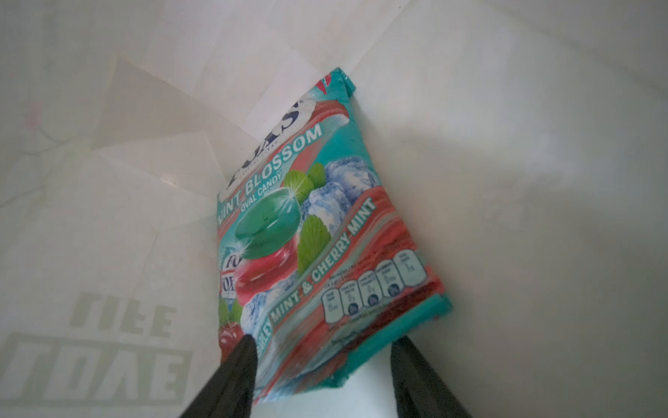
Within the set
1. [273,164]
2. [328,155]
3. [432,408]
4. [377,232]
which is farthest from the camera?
[273,164]

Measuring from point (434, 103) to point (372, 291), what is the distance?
0.294 ft

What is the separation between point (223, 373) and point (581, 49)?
0.164 meters

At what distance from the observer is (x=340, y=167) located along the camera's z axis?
125 mm

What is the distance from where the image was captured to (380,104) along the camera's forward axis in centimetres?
14.3

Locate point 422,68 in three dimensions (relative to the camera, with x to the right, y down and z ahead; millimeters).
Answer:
(45, -67, 128)

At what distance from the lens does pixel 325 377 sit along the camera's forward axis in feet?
0.331

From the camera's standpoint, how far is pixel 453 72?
0.121 m

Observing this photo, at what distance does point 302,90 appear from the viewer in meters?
0.165

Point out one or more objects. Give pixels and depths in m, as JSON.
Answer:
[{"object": "teal snack packet", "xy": [319, 234], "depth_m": 0.122}]

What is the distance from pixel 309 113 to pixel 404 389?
13.0cm

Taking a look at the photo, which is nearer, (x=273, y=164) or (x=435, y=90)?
(x=435, y=90)

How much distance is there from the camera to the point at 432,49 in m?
0.126

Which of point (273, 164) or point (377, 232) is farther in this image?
point (273, 164)

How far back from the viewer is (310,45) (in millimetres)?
154

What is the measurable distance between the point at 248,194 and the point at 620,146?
0.169 meters

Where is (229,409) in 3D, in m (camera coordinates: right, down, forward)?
(-0.029, 0.052, 0.069)

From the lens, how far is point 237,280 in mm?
143
